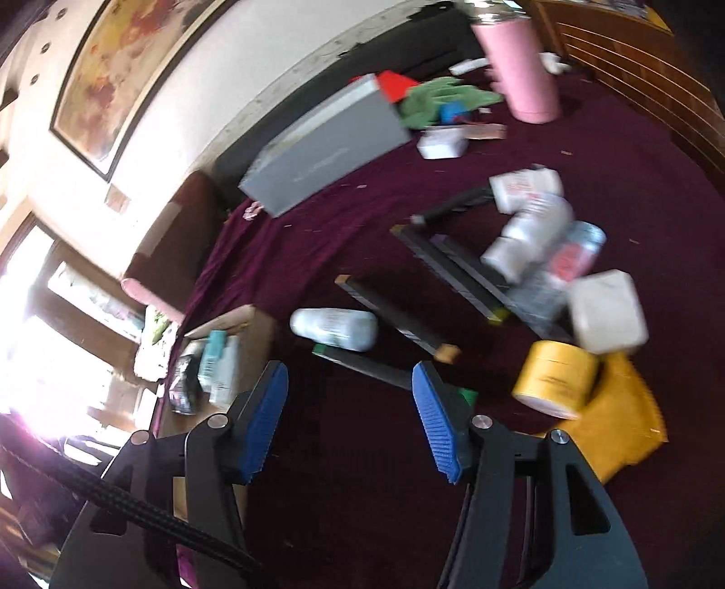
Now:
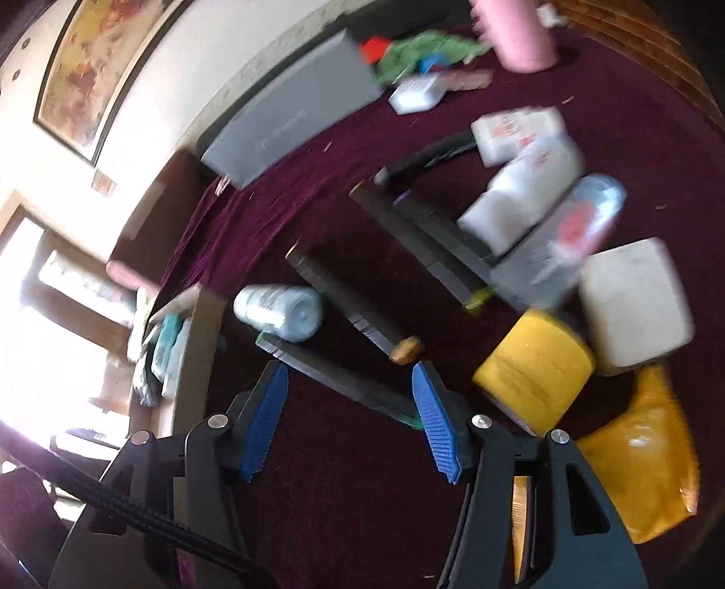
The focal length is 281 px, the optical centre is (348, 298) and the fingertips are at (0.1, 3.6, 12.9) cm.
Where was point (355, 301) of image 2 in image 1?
[404, 318]
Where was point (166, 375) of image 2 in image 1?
[215, 385]
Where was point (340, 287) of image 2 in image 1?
[390, 307]
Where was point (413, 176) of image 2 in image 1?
[444, 218]
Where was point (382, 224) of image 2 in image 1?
[421, 257]
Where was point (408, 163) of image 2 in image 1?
[440, 208]
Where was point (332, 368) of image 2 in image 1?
[384, 372]
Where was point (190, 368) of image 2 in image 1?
[240, 379]
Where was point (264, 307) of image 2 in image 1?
[327, 323]
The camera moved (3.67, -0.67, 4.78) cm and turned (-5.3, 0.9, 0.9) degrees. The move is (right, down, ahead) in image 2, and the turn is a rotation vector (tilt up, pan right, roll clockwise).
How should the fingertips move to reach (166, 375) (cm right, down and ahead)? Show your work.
Match in image 1: (215, 385)
Lens distortion: too large to triangulate
Depth by eye: about 24.0 cm
Right of the camera: about -18.9 cm
Down from the camera: about 8.0 cm
From the fingertips = (right, down, depth) - fingertips = (-18.9, 8.0, 24.0) - (0.1, 3.6, 12.9) = (-19.0, 4.4, 11.1) cm
Between the fingers? no
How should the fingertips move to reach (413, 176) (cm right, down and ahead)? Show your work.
Match in image 1: (444, 218)
Lens distortion: too large to triangulate
Depth by eye: about 18.7 cm
Right of the camera: about 4.7 cm
Down from the camera: about -8.9 cm
From the fingertips = (right, down, depth) - fingertips = (4.7, -8.9, 18.7) - (0.1, 3.6, 12.9) = (4.6, -12.5, 5.8) cm
Between the fingers? no
